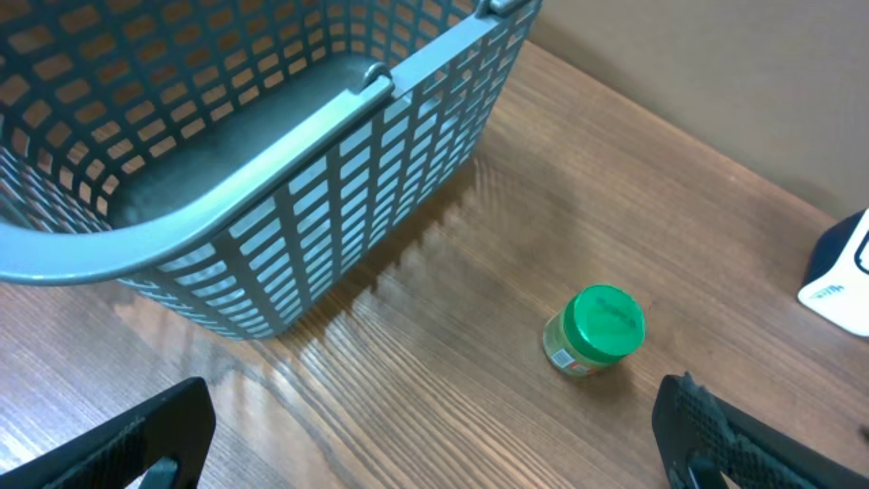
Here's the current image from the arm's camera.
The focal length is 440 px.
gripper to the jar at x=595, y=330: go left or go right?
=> Confirmed: right.
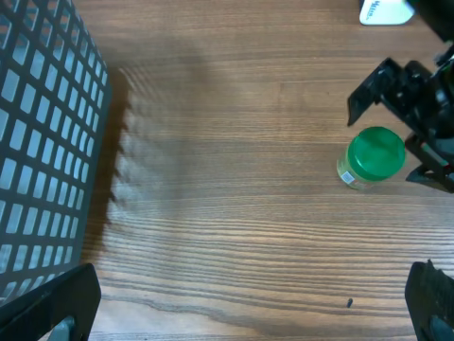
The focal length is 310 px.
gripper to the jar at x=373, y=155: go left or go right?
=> Confirmed: right.
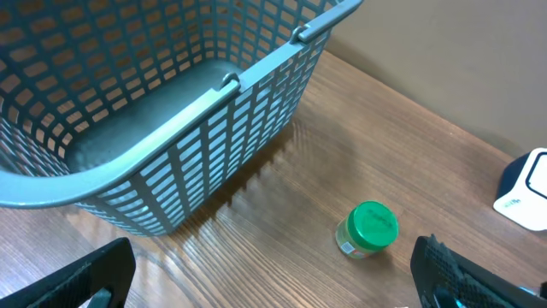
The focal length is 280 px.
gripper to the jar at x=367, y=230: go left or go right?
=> Confirmed: right.
